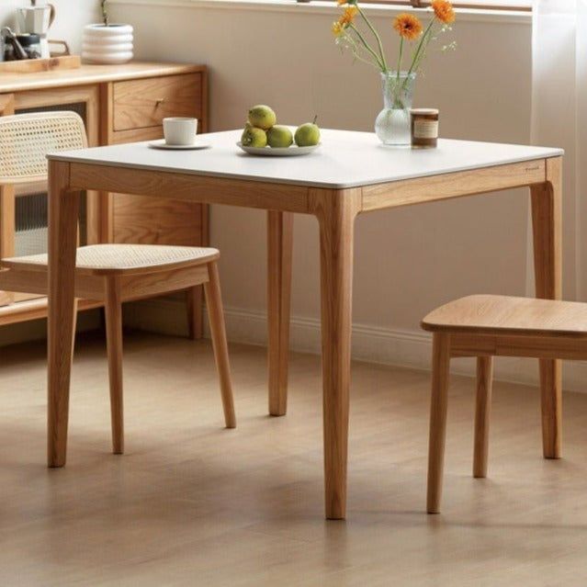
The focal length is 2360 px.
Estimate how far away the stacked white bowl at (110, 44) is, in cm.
707.6
